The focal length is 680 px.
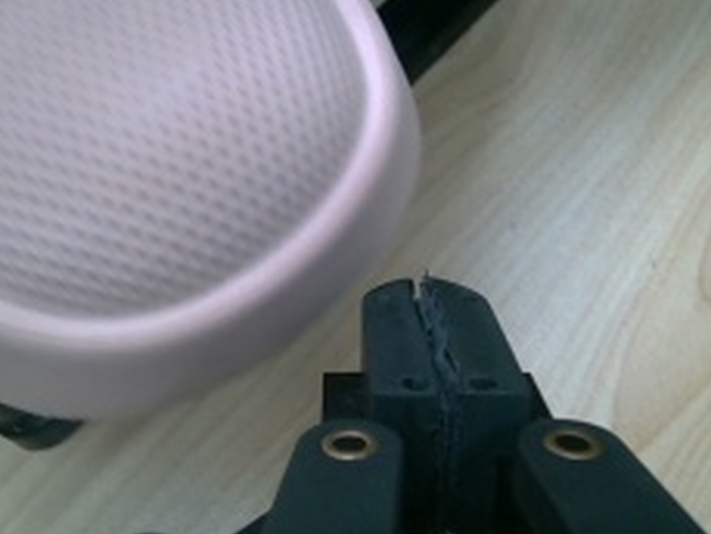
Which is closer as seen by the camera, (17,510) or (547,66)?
(17,510)

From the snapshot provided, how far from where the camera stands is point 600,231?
210mm

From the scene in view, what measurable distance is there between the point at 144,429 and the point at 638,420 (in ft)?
0.456

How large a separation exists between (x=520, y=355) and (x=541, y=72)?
111 mm

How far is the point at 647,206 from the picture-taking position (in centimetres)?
21.2

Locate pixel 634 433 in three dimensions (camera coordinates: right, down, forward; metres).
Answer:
(0.074, 0.044, 0.177)

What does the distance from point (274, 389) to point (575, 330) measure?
0.292 feet

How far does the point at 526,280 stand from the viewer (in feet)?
0.670

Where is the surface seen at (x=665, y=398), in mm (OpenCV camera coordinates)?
(84, 36, 181)

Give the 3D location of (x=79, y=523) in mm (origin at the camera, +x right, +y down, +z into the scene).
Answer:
(-77, 72, 184)

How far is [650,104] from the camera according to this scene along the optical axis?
0.764ft

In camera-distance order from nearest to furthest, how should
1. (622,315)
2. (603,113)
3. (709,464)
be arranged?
(709,464) → (622,315) → (603,113)

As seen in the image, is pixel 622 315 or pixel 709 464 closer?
pixel 709 464

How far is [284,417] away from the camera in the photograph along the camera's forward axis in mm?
192

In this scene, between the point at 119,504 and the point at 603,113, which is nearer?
the point at 119,504

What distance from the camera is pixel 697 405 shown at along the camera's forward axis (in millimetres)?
179

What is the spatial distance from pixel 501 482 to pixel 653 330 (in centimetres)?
13.1

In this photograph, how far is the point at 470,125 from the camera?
23.9 centimetres

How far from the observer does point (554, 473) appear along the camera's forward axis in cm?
6.6

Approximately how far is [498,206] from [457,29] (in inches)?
3.11

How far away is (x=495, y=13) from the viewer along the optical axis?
266 millimetres

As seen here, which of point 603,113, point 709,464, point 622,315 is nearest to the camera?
point 709,464
